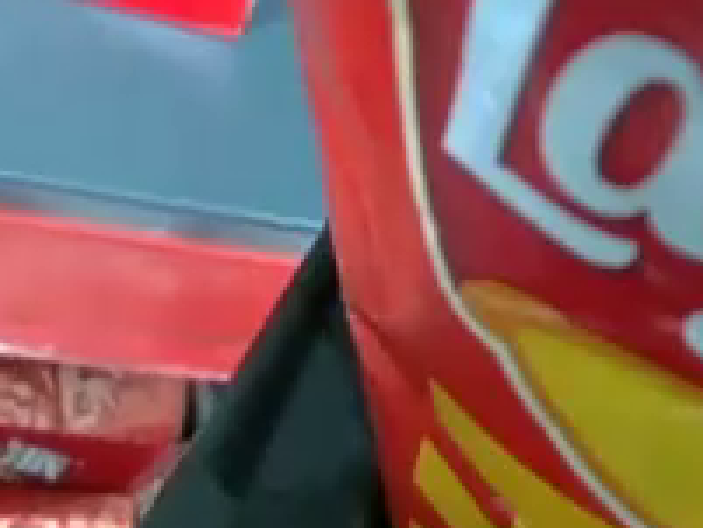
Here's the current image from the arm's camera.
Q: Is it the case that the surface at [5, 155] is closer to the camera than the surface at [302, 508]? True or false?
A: False.
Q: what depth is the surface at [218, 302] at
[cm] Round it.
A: 33 centimeters.
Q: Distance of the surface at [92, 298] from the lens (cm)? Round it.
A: 33 centimeters.
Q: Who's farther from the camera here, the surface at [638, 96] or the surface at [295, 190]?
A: The surface at [295, 190].
